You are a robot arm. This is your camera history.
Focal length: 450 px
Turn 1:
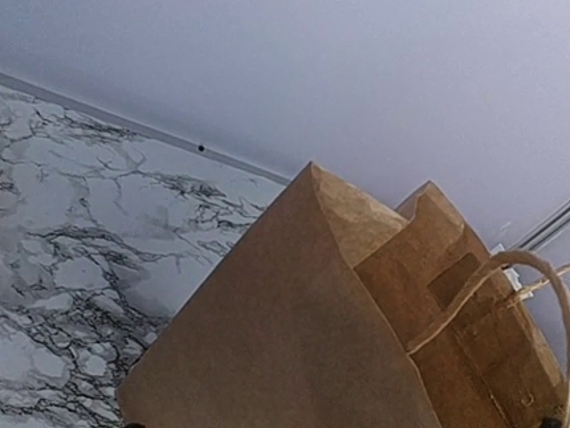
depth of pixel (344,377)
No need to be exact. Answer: 17 centimetres.
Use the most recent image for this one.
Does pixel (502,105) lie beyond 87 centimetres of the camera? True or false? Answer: False.
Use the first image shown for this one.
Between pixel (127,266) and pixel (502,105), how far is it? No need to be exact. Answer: 61 centimetres.
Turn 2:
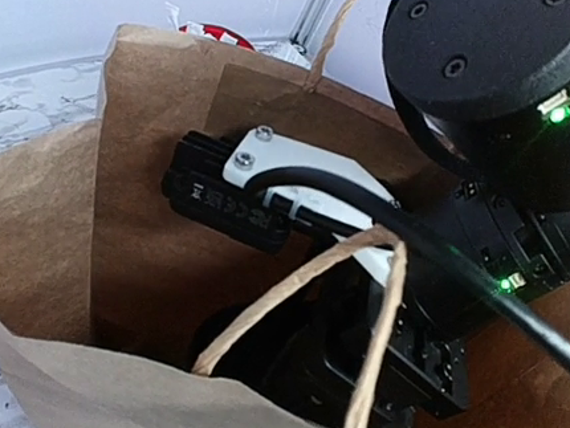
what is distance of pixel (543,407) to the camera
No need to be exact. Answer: 17 centimetres.
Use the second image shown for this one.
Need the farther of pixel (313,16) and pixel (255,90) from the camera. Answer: Pixel (313,16).
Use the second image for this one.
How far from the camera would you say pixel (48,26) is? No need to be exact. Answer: 55 centimetres.
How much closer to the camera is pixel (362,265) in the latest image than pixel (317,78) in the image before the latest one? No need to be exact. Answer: 45 centimetres.
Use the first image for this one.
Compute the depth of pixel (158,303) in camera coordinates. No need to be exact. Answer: 46 centimetres.
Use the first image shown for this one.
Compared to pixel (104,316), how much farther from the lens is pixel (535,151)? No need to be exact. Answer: 32 centimetres.
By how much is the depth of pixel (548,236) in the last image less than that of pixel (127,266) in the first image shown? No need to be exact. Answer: 34 centimetres.
